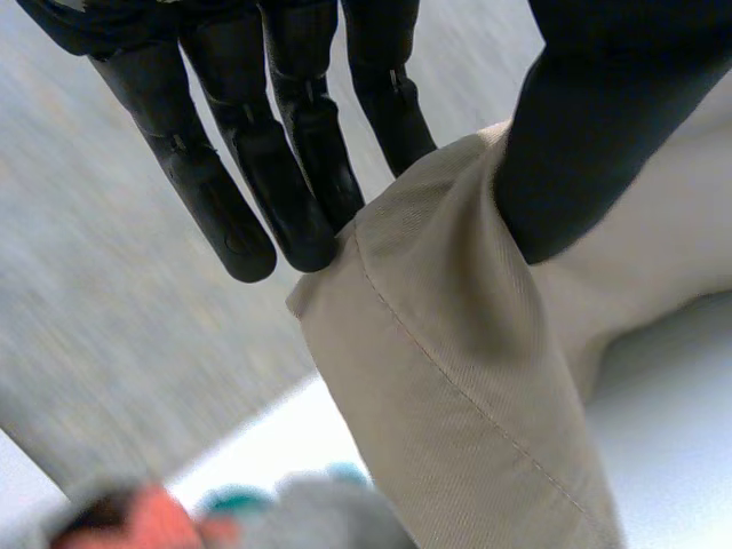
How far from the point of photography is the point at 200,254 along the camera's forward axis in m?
0.548

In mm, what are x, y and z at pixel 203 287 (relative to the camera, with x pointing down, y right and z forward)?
(12, -203, 554)

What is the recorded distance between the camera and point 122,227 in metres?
0.524

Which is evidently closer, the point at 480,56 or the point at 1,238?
the point at 1,238

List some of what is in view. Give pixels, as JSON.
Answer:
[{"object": "tan cloth", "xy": [458, 379]}]

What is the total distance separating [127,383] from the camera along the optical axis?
1.792 feet

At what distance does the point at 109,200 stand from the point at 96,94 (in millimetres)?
119

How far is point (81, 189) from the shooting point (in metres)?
0.510

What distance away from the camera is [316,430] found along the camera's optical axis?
0.458 metres

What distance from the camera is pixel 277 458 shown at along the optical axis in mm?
456

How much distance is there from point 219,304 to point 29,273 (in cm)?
21.0

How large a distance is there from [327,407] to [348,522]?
232mm

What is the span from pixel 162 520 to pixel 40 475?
1.072 feet

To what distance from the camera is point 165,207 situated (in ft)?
1.747

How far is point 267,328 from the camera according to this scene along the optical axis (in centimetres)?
58.0

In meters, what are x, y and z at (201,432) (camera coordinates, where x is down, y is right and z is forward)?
(0.200, -0.213, 0.577)

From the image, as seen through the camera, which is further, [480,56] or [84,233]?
[480,56]
